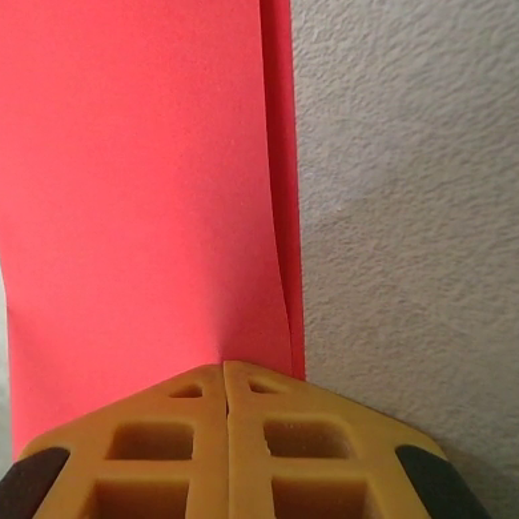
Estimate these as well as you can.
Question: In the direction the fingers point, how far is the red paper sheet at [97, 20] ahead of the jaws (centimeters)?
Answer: 1.2 centimeters

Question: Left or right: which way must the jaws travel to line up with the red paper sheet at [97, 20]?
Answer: left

